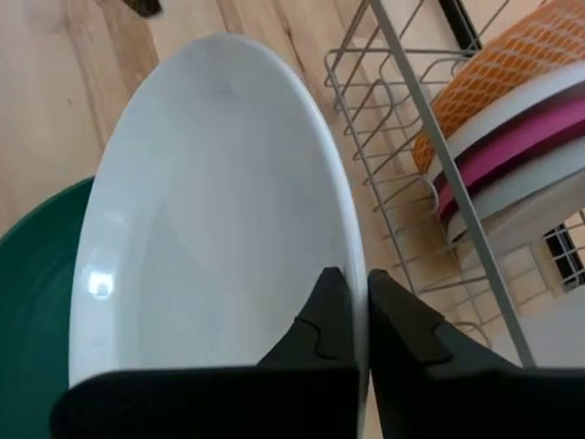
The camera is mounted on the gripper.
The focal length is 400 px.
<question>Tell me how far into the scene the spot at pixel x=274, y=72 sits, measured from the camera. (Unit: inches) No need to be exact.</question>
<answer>around 5 in</answer>
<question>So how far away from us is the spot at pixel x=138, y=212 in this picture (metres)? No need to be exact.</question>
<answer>around 0.20 m</answer>
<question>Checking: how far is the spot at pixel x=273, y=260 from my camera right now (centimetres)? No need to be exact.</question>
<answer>around 15 cm</answer>
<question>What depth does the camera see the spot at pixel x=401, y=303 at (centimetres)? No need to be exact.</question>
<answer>around 8 cm</answer>
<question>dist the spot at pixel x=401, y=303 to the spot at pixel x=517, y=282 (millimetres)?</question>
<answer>around 413 mm</answer>
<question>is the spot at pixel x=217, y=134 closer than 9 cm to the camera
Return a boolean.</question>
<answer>false</answer>
